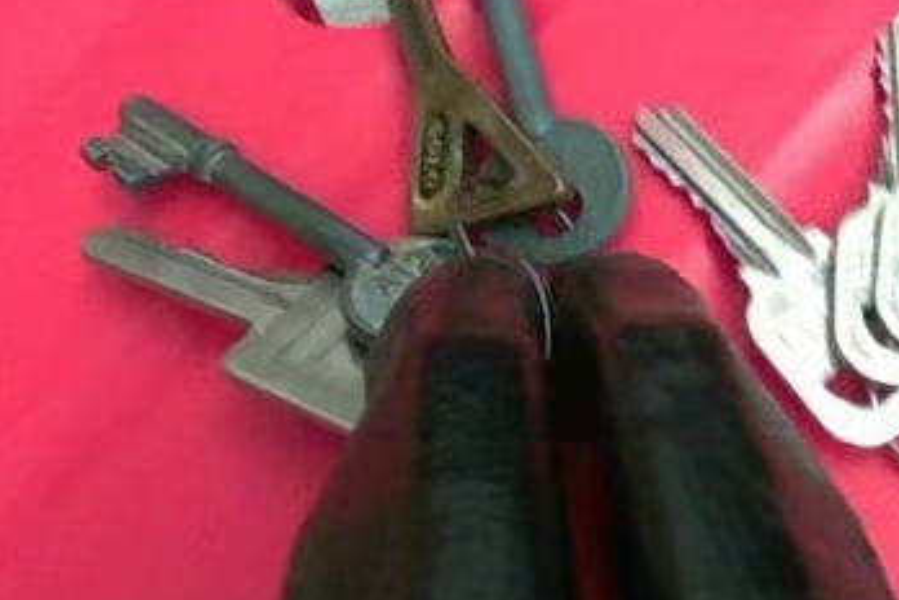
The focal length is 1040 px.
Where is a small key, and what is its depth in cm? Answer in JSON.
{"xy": [781, 254], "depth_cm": 11.0}
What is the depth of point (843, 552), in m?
0.061
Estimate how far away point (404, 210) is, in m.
0.121
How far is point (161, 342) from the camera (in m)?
0.120
